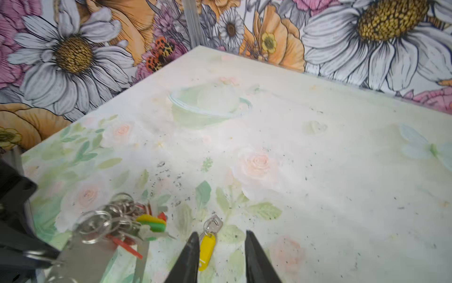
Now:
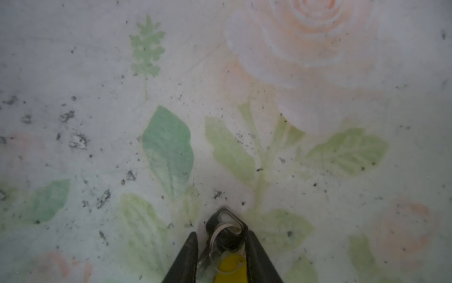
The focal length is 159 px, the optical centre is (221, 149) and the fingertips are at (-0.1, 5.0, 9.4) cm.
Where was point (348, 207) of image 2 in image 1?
[262, 232]
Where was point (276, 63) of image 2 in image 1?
[243, 175]
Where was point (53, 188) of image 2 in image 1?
[165, 196]
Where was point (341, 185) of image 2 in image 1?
[260, 222]
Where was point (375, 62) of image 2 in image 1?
[278, 182]
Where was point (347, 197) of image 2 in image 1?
[262, 228]
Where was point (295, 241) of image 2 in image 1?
[237, 240]
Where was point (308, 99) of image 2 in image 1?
[252, 188]
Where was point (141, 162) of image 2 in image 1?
[193, 195]
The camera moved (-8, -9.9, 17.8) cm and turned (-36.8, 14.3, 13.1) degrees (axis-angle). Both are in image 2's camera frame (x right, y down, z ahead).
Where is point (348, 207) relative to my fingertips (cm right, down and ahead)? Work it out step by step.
Same point in image 1: (262, 232)
Lens distortion: small
Corrected for the turn = (262, 232) rotated by (36.8, -14.3, -13.1) degrees = (223, 117)
Shift in x = 223 − 348 = -125 px
Pixels from centre = 223 − 221 = 2 px
Depth = (focal length × move right − pixels from centre × move ahead) / shift = (159 × (-8) − 2 × 17.8) / (-125) = (-1272 − 35.6) / (-125) = -1307.6 / (-125) = 10.5 cm
Right of the camera ≈ 8.4 cm
Down from the camera ≈ 3.6 cm
Offset = (right, down, depth) − fingertips = (8.4, 3.6, 10.5) − (-0.1, 5.0, 9.4) = (8.5, -1.4, 1.1) cm
Between the fingers? no
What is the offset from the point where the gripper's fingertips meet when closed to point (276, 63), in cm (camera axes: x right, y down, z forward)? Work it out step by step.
Same point in image 1: (243, 175)
Lens distortion: small
Corrected for the turn = (243, 175) rotated by (36.8, -14.3, -13.1) degrees = (195, 65)
Shift in x = 195 − 276 = -81 px
Pixels from centre = 195 − 221 = -26 px
Depth = (focal length × move right − pixels from centre × move ahead) / shift = (159 × (-8) − (-26) × 17.8) / (-81) = (-1272 − (-462.8)) / (-81) = -809.2 / (-81) = 10.0 cm
Right of the camera ≈ 3.5 cm
Down from the camera ≈ -5.1 cm
Offset = (right, down, depth) − fingertips = (3.5, -5.1, 10.0) − (-0.1, 5.0, 9.4) = (3.6, -10.1, 0.6) cm
Between the fingers? no
